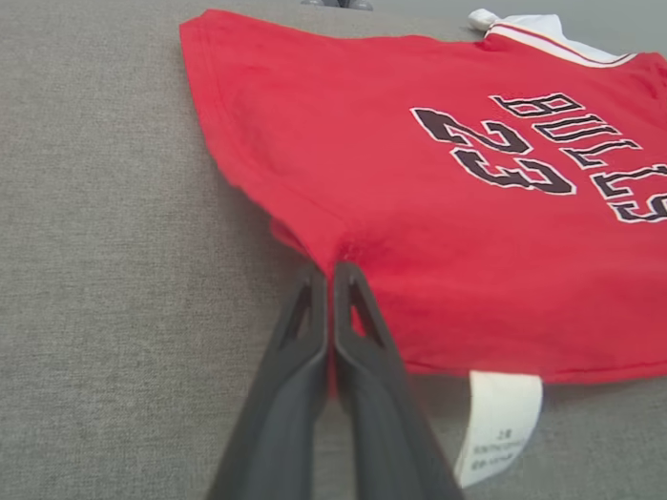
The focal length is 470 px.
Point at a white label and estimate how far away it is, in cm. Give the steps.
Pixel: (507, 394)
Edge pixels: (492, 476), (508, 374)
Apparent span = sqrt((508 - 492)^2 + (476 - 374)^2) = 103 px
Actual span: about 3.0 cm
Distance = focal length * actual span / apparent span = 470 * 3.0 / 103 = 13.7 cm
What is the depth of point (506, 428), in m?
0.13
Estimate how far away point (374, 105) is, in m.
0.31
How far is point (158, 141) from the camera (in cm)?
27.0
